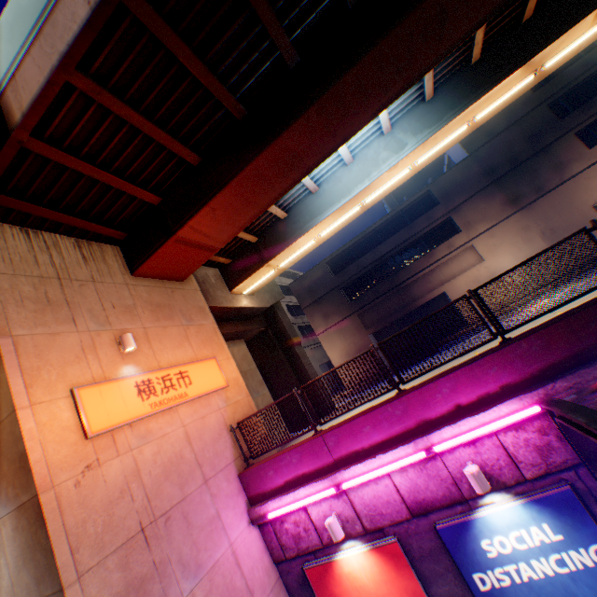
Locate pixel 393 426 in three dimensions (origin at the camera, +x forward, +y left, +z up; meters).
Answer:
(6.80, -2.16, -2.92)

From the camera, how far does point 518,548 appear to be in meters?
5.67

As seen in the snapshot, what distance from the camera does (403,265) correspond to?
27516 millimetres

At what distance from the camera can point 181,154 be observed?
7969 millimetres

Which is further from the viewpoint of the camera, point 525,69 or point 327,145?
point 525,69

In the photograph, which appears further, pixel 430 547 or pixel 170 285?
pixel 170 285

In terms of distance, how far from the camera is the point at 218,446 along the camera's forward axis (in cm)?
848

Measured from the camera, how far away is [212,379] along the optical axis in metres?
9.60

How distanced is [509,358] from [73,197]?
1121 centimetres

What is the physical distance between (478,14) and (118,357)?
12087mm

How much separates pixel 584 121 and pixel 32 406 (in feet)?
111

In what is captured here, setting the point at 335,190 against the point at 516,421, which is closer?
the point at 516,421

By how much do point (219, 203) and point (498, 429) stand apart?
8551 mm

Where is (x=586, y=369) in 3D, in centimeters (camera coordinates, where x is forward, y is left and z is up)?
(531, -512, -127)

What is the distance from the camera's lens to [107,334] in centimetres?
764

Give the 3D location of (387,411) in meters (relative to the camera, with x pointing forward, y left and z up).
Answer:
(6.87, -2.05, -2.61)

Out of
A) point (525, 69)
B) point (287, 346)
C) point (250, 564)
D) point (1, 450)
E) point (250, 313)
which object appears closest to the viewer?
point (1, 450)

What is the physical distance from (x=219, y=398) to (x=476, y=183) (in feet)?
85.1

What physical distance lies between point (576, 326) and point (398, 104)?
9394 millimetres

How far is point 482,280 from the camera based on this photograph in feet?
78.7

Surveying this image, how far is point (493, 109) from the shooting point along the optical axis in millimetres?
11602

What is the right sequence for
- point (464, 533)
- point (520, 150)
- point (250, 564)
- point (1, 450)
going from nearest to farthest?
point (1, 450) < point (464, 533) < point (250, 564) < point (520, 150)

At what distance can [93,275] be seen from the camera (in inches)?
326
